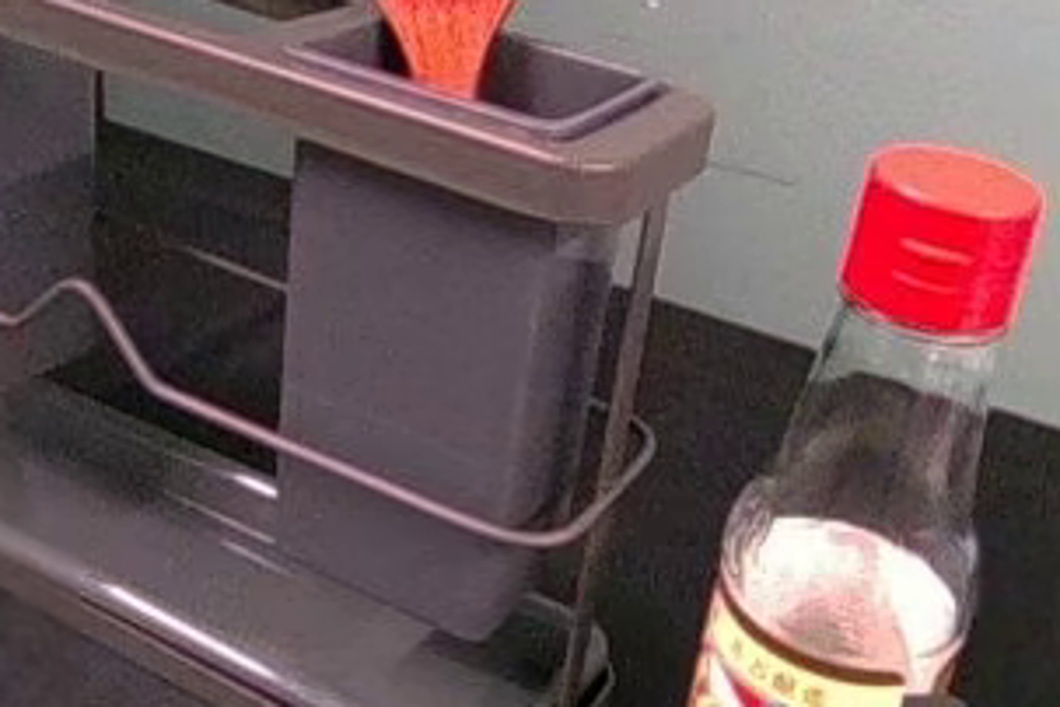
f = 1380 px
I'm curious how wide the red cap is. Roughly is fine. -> 3 cm
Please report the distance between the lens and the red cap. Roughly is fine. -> 21 cm
